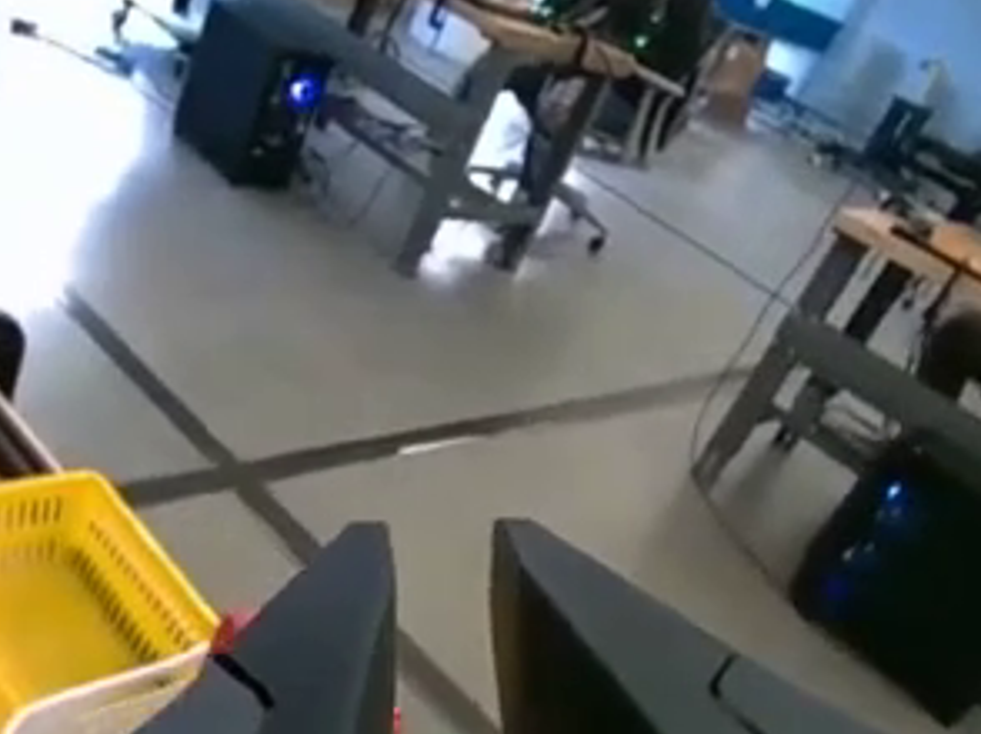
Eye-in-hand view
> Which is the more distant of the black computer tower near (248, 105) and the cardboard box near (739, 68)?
The cardboard box.
